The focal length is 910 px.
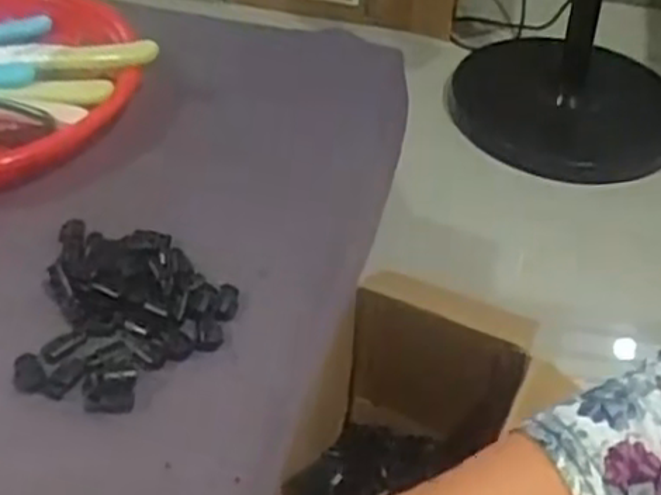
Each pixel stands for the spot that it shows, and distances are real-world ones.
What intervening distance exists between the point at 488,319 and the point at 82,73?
55.9cm

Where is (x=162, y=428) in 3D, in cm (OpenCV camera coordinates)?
(-7.7, 8.3, 43.2)

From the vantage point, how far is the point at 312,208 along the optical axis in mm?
849

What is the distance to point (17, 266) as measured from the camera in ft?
1.639

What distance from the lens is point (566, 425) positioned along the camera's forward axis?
0.341 meters

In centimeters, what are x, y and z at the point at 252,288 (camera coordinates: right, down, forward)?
(-7.3, 3.9, 87.2)

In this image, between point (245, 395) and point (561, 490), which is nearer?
point (561, 490)

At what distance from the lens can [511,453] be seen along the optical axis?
1.105 feet

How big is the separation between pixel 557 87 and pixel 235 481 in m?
1.460

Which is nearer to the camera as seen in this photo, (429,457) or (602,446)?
(602,446)

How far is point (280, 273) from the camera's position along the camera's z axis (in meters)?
0.876

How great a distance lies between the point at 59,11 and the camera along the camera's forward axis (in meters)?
0.700

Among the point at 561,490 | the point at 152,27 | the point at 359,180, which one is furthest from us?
the point at 359,180

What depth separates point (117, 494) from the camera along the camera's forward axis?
40.7 cm

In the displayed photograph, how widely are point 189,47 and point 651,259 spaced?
1085mm

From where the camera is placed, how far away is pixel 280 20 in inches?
84.52

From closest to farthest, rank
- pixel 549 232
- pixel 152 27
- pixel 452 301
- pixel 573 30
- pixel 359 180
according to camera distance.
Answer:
pixel 152 27 < pixel 359 180 < pixel 452 301 < pixel 549 232 < pixel 573 30

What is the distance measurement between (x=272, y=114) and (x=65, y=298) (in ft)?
1.103

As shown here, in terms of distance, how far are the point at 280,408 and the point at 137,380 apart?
0.070 m

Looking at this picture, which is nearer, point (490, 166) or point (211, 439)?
point (211, 439)

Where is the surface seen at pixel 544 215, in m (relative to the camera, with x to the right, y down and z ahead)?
(0.367, -0.054, 1.528)

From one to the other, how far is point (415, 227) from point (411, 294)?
0.434 metres

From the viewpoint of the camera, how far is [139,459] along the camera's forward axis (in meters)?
0.419
